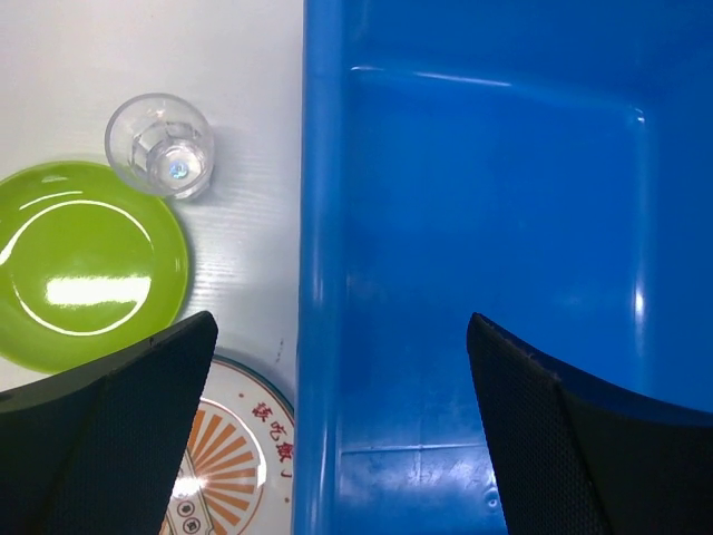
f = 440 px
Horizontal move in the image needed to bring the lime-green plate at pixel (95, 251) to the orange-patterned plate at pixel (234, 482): right.
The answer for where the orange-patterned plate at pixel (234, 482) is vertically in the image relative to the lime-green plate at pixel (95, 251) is down.
